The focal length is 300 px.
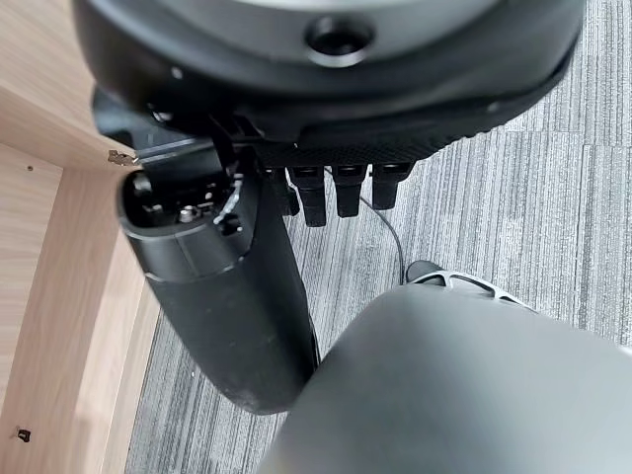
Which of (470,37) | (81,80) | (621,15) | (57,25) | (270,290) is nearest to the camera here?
(470,37)

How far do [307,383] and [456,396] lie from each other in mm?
40

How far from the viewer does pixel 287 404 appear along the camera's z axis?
9.0 cm

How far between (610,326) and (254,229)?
67.0 cm

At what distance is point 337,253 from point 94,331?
1.788 ft

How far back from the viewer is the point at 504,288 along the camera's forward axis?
53.2 centimetres

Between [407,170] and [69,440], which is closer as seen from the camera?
[407,170]

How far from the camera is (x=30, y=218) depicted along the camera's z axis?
2.199 feet

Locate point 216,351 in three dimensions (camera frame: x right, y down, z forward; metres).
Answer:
(-0.024, 0.025, 0.073)

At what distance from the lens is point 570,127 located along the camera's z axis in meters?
0.55

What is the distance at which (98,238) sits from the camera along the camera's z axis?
2.220 ft

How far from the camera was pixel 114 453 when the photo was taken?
2.031ft

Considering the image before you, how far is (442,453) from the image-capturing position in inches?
2.34

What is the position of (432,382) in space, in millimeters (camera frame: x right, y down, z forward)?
(29, 34, 75)

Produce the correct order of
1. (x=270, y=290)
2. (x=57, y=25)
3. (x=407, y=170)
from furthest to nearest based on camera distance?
(x=57, y=25), (x=407, y=170), (x=270, y=290)

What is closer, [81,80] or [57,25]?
[57,25]

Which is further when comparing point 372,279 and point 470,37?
point 372,279

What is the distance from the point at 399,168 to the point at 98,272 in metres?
0.76

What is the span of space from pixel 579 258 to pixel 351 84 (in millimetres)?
644

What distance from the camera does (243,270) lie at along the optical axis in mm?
61

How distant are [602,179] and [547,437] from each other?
667 mm

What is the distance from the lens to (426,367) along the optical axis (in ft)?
0.26

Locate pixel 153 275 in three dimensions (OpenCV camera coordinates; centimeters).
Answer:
(-3.2, 0.6, 6.0)
